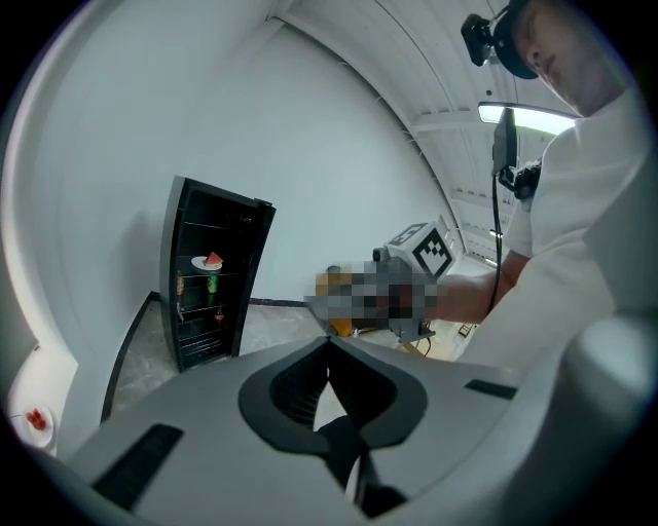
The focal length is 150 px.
Can you tell how far the spot at pixel (414,207) is from the camera?
Looks like 2.20 metres.
Of the spot at pixel (304,327) and the spot at pixel (219,189), which has the smaller depth?
The spot at pixel (219,189) is closest.
Which one's nearer, the spot at pixel (376,177) or the spot at pixel (276,230)?
Going with the spot at pixel (276,230).
